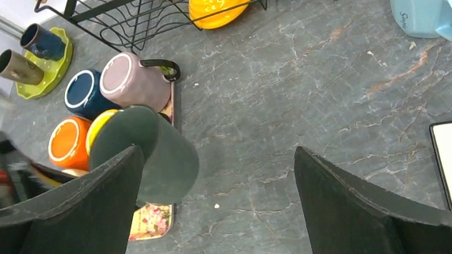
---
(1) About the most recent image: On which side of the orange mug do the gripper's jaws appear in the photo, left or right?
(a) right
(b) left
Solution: a
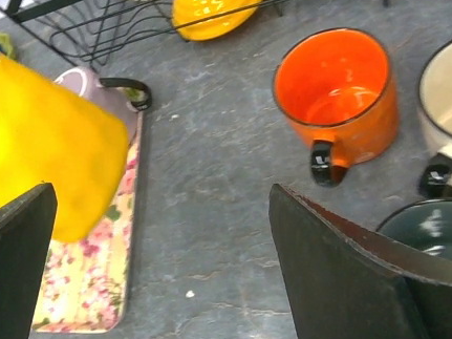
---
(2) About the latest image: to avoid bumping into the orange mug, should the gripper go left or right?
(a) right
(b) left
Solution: b
